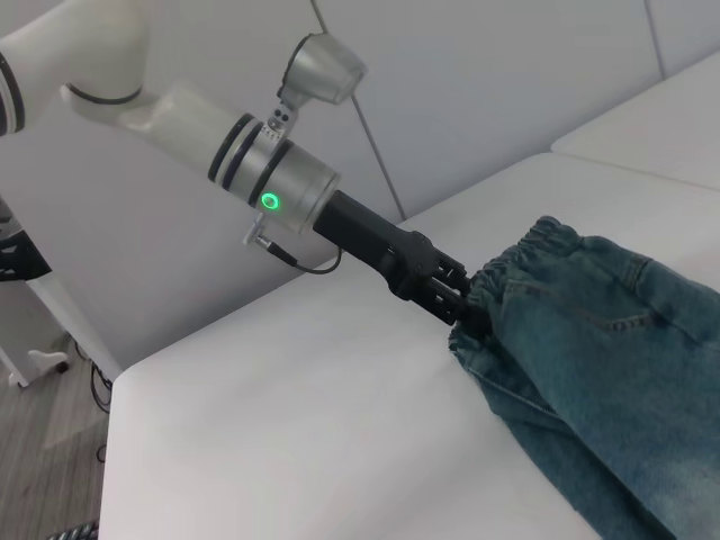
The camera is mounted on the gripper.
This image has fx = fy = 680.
Q: The point at (536, 74) or the point at (619, 298): which one is farther away from the camera?
A: the point at (619, 298)
B: the point at (536, 74)
A: B
Q: How far is the point at (72, 156) from me, looking through this camera?
A: 315.0 cm
B: 151.5 cm
C: 655.2 cm
D: 72.8 cm
A: D
Q: Please compute the straight-line distance between the point at (536, 74) and the point at (619, 298).
A: 21.6 cm
B: 42.8 cm
C: 84.7 cm
A: B
